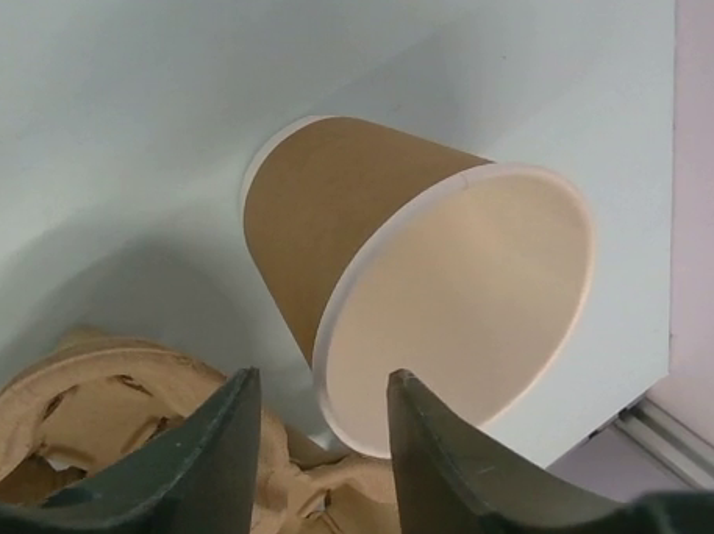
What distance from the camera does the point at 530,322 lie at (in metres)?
0.191

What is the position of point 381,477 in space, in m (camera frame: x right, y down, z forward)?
(0.010, 0.087, 0.248)

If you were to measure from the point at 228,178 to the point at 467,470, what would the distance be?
0.149 metres

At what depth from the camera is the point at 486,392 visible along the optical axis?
7.41 inches

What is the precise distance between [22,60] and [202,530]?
140 mm

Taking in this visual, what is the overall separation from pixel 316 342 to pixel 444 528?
7.0 cm

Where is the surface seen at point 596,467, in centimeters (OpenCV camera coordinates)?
(19.0, 16.0, 48.4)

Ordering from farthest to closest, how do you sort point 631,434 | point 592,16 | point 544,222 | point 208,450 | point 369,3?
point 631,434, point 592,16, point 369,3, point 544,222, point 208,450

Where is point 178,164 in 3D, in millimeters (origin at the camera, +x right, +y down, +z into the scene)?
(-57, -33, 196)

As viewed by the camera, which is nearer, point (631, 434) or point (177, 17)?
point (177, 17)

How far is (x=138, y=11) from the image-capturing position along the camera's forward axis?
171 mm

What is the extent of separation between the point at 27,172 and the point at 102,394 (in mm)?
82

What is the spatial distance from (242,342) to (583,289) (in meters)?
0.129

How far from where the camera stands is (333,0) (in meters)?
0.198

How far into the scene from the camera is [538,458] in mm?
409

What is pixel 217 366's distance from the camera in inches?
9.50

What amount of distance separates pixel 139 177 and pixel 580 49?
0.183 metres

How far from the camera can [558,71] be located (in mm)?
258

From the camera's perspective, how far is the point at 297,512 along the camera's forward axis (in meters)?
0.294

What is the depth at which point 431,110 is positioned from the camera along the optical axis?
0.774ft

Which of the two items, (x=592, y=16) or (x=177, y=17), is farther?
(x=592, y=16)

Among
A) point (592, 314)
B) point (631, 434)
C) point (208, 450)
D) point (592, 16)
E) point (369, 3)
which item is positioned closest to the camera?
point (208, 450)

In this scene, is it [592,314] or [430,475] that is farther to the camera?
[592,314]
